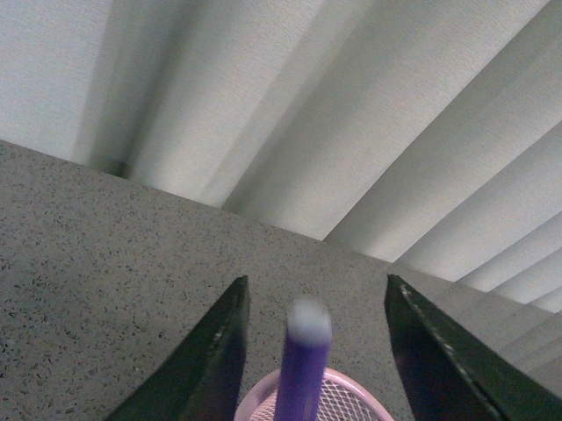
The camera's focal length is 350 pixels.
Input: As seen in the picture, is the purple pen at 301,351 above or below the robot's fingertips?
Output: below
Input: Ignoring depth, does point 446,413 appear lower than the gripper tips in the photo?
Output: yes
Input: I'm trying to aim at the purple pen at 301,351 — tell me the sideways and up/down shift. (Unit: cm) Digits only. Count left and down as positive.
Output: (+0.3, +1.0)
